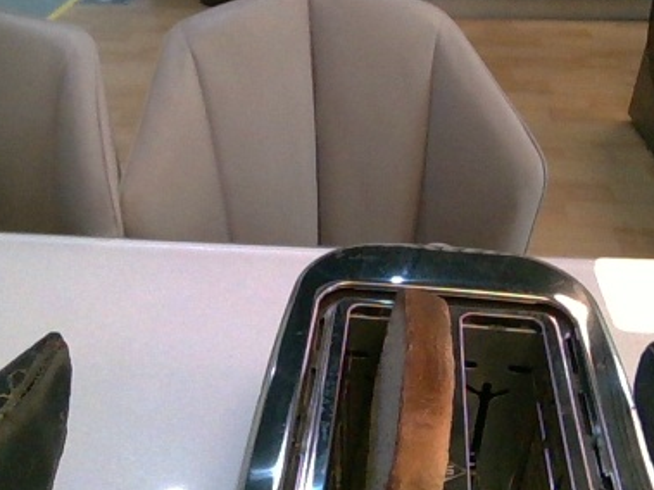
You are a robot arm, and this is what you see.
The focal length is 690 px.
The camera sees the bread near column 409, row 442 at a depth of 23 cm.
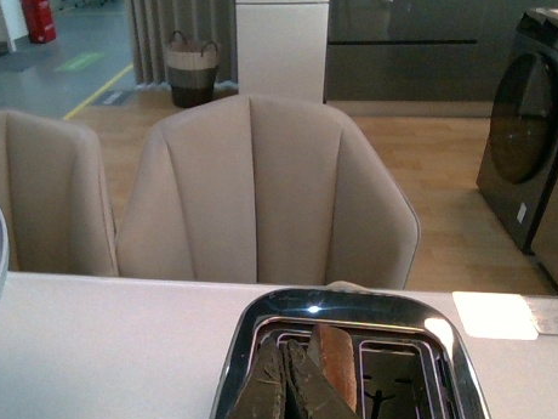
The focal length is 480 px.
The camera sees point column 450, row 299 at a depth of 66 cm.
